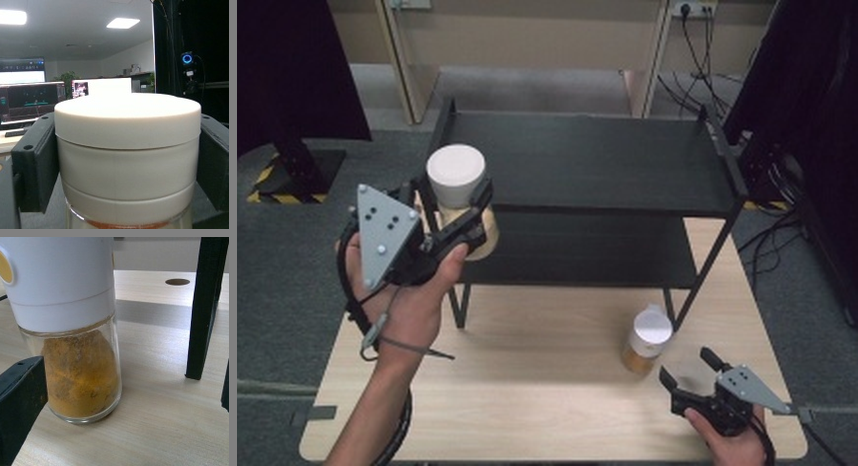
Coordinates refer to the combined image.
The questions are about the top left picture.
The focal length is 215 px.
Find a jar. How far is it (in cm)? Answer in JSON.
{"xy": [126, 150], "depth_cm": 6.6}
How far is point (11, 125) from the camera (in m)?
1.655
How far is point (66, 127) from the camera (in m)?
0.075
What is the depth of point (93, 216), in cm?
7.5
